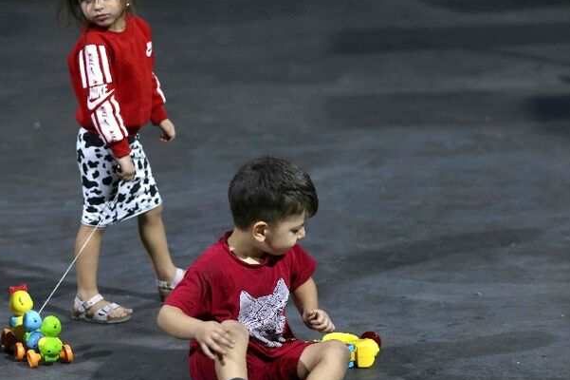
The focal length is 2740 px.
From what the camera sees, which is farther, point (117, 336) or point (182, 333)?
point (117, 336)

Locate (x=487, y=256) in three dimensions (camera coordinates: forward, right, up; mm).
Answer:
(12312, 906, -296)

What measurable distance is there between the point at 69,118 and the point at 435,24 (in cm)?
731

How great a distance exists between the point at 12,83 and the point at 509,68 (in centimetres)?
396

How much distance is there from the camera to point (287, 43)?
24.5 meters

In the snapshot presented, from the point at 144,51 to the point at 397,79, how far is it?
9948 mm

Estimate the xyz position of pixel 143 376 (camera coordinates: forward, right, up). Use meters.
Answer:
(9.74, -0.50, -0.66)

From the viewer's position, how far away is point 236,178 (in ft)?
29.6

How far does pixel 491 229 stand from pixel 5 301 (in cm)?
262

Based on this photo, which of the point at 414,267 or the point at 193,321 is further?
the point at 414,267

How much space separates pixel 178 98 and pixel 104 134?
9611 millimetres

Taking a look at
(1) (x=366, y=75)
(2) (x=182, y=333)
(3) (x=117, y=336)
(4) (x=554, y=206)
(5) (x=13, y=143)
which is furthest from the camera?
(1) (x=366, y=75)

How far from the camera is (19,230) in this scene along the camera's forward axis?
1387cm

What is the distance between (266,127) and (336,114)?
0.77m

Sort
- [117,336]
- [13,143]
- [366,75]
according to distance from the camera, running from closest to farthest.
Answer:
[117,336]
[13,143]
[366,75]

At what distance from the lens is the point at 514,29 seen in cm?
2464

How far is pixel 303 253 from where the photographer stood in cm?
940

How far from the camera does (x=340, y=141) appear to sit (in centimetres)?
1707

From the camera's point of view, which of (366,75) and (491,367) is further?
(366,75)

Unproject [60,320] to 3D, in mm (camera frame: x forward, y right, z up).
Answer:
(11185, -918, -533)

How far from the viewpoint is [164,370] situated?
985 centimetres

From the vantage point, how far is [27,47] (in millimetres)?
25090

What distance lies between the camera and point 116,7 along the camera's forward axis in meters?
10.7
